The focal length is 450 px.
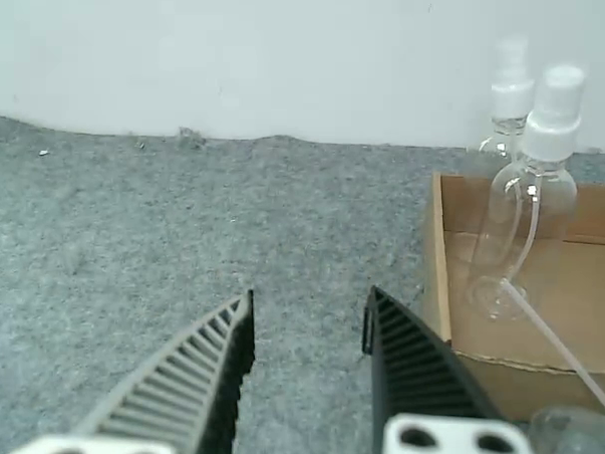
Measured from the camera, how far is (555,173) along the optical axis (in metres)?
0.222

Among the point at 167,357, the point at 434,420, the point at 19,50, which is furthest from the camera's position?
the point at 19,50

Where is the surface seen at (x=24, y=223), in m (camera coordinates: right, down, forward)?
(-0.231, -0.003, 0.377)

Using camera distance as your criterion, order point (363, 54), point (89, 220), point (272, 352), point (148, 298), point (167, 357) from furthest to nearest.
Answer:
point (363, 54) > point (89, 220) > point (148, 298) > point (272, 352) > point (167, 357)

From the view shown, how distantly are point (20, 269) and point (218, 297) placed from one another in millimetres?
155

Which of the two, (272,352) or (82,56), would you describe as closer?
(272,352)

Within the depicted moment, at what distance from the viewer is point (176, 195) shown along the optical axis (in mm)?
404

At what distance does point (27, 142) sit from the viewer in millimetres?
487

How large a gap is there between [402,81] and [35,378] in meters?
0.375

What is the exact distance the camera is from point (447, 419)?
0.263 feet

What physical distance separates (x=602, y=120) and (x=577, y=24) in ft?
0.318

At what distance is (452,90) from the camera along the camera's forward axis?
42.9cm

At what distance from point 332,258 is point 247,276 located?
63 mm

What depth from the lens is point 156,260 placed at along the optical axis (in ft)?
1.101

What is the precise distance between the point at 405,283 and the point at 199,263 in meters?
0.148

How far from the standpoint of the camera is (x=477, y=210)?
32.8 cm

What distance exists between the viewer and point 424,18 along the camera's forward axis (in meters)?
0.395

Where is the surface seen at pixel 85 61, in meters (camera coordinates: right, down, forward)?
(-0.222, -0.169, 0.464)

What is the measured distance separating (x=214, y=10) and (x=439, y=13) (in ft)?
0.662

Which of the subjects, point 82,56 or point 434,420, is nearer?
point 434,420

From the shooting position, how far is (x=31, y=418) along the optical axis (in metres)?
0.239

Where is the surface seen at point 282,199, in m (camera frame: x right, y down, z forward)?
(-0.017, -0.024, 0.391)

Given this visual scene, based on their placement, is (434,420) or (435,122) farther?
(435,122)
